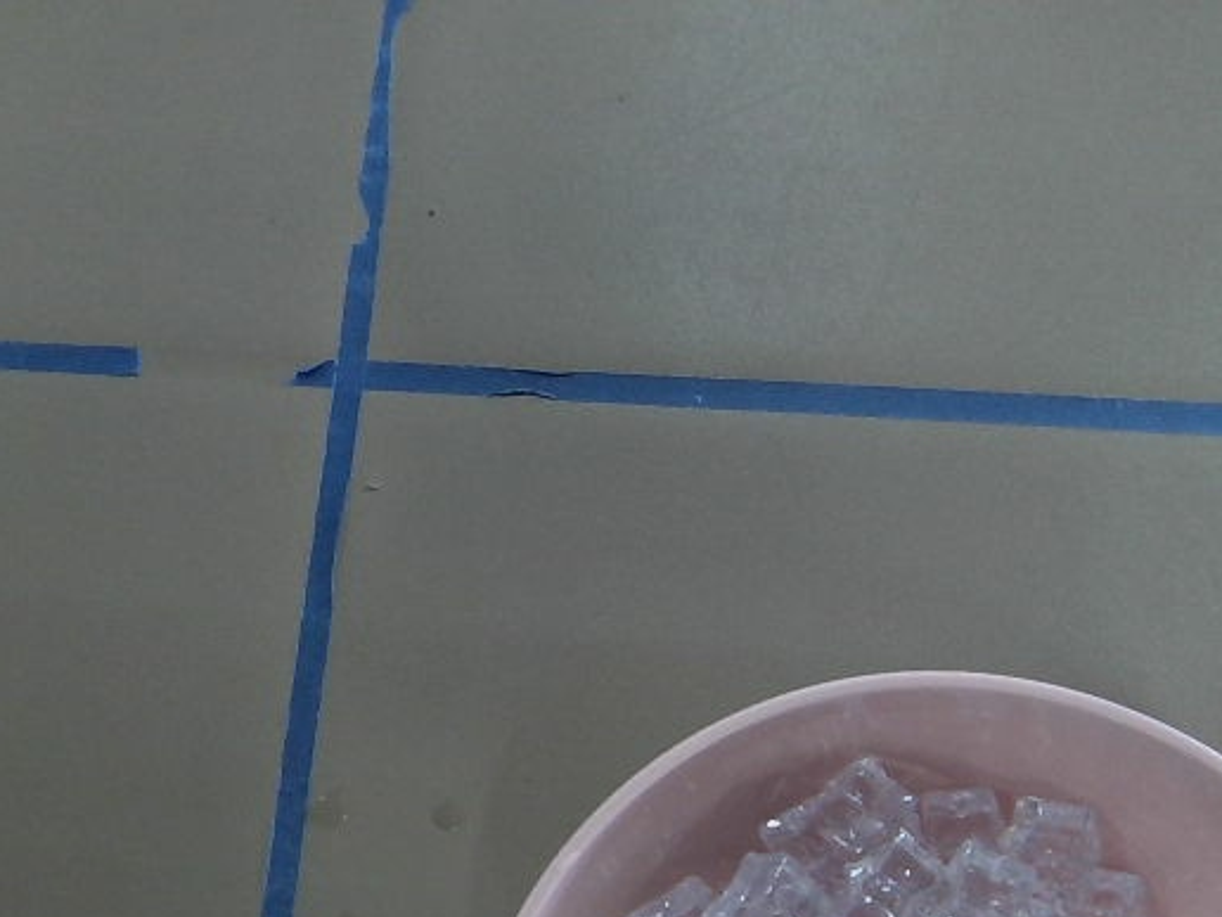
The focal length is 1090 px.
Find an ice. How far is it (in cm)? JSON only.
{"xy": [955, 816], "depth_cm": 27.9}
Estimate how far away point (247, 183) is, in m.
0.376
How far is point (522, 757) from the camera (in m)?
0.333
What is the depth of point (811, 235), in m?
0.356
